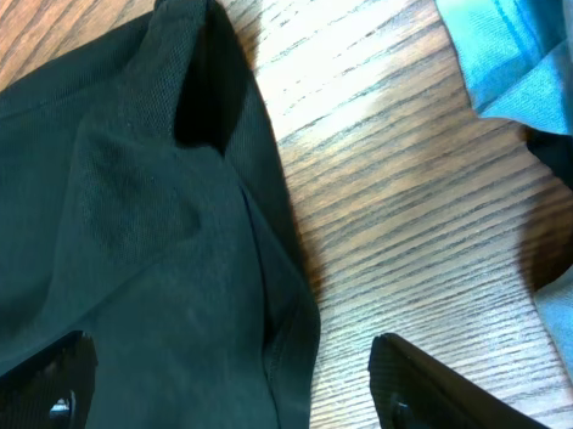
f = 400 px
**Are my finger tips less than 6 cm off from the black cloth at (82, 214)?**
no

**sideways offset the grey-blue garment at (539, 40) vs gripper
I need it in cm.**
The left-right offset of the grey-blue garment at (539, 40) with respect to the end effector is 8.7 cm to the right.

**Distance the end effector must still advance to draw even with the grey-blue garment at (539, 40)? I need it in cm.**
In the pointing direction, the distance still to close between the jaws and the grey-blue garment at (539, 40) is 5.0 cm.

